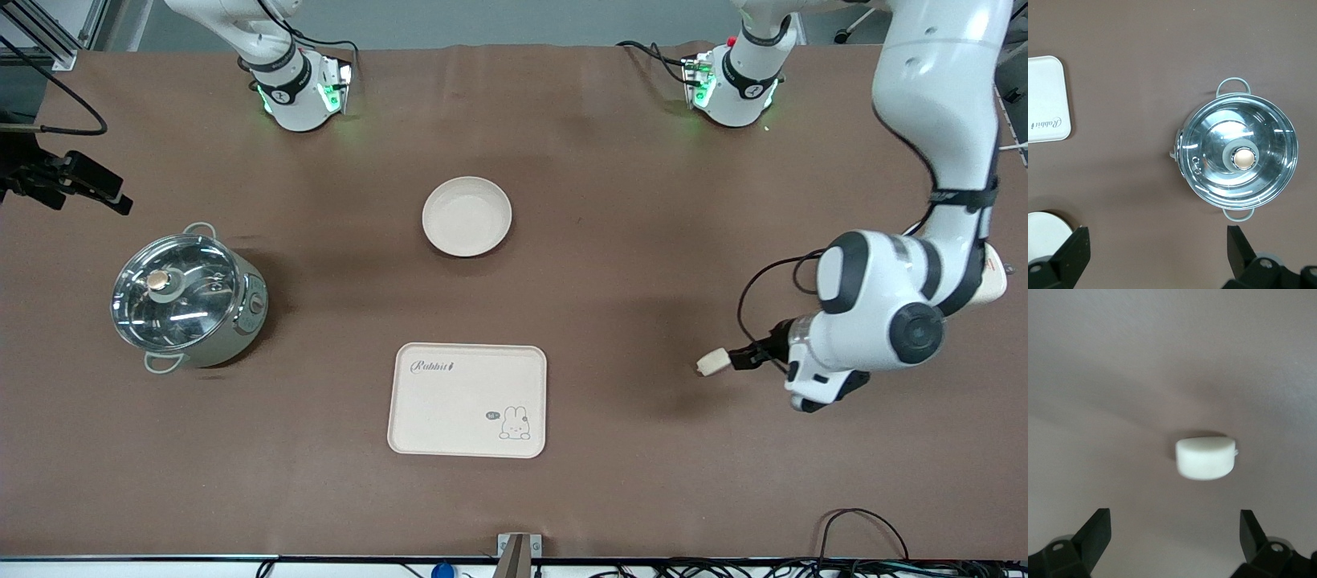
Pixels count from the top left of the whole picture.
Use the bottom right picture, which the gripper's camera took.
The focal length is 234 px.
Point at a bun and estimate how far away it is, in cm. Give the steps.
Pixel: (1206, 459)
Edges: (1175, 460), (1235, 456)
Size in the image = √((1235 − 1175)² + (460 − 456)²) = 60 px
Real size ≈ 6.5 cm
Distance from the camera = focal length × real size / size in the image = 234 × 6.5 / 60 = 25.4 cm
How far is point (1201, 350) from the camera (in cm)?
23.0
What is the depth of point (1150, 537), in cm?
31.7
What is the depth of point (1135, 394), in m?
0.246
